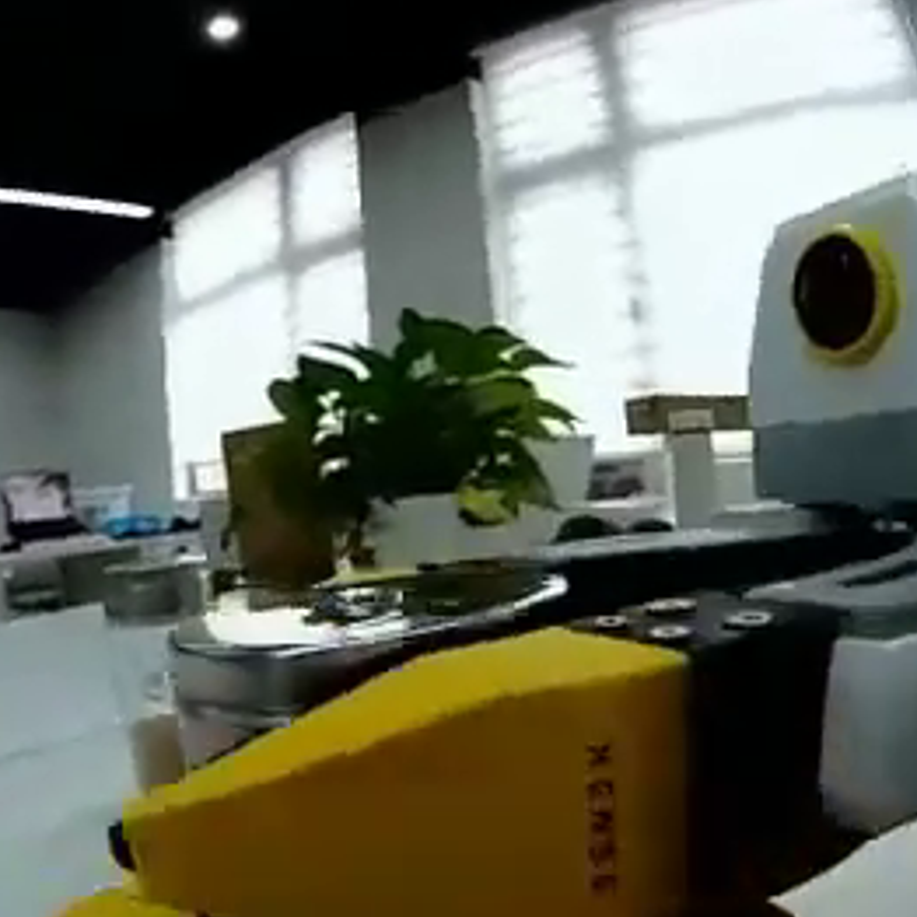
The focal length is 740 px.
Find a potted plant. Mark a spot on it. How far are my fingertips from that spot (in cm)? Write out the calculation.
Where the fingertips would meet: at (411, 836), depth ≈ 12.4 cm
Potted plant: at (421, 435), depth ≈ 89.3 cm
Ahead = object depth - fingertip depth = 89.3 - 12.4 = 76.9 cm
Right of the fingertips ≈ -0.3 cm
Down from the fingertips ≈ -19.4 cm
Total distance = √(ahead² + right² + down²) = √(76.9² + (-0.3)² + (-19.4)²) = 79.3 cm
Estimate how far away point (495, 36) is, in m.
2.44
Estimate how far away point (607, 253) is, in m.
2.38
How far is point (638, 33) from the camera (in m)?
2.12
